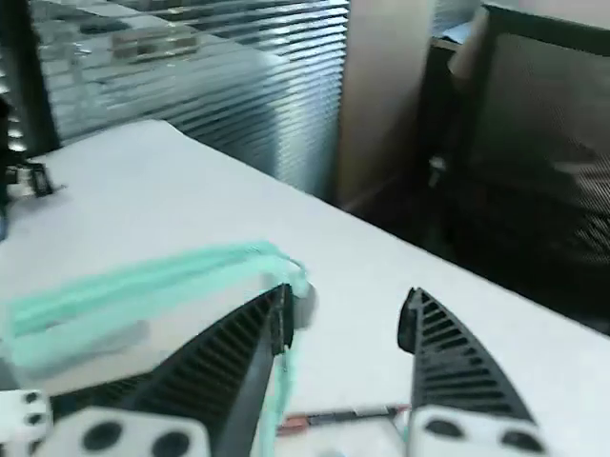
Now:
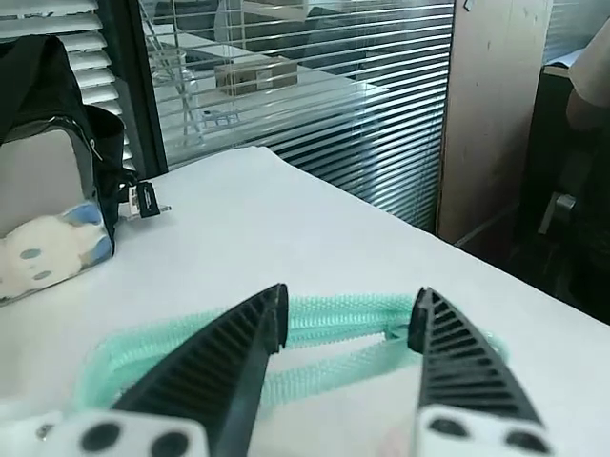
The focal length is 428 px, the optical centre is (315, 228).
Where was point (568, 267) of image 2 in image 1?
[444, 224]
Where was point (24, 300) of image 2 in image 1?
out of view
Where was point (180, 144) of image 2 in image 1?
[73, 118]
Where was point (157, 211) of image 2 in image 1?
[51, 191]
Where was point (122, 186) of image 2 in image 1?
[11, 168]
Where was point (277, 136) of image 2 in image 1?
[179, 108]
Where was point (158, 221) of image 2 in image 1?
[52, 199]
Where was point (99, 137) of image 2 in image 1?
out of view
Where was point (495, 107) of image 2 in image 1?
[387, 78]
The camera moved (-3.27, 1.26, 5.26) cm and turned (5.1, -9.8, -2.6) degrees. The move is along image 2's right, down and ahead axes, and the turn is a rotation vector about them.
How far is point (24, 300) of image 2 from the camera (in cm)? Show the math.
Match in image 1: out of view, so can't triangulate
Depth: about 42.6 cm
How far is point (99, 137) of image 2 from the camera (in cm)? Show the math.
Match in image 1: out of view, so can't triangulate
Depth: about 46.1 cm
